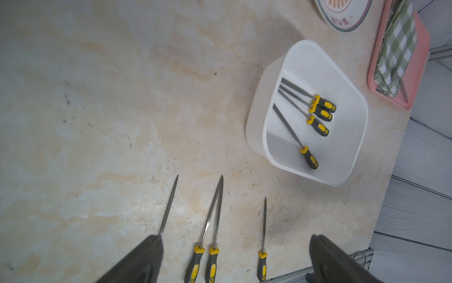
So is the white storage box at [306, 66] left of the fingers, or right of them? right
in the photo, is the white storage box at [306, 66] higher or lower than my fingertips higher
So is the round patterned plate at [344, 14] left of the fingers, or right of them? right
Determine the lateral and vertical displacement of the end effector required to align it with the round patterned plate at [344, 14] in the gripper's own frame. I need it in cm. 22.1 cm right, then 16.5 cm up
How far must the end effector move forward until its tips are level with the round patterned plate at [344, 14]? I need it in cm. about 31.7 cm
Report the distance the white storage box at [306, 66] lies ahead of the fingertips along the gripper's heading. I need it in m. about 0.212 m
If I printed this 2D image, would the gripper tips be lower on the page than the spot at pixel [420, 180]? yes
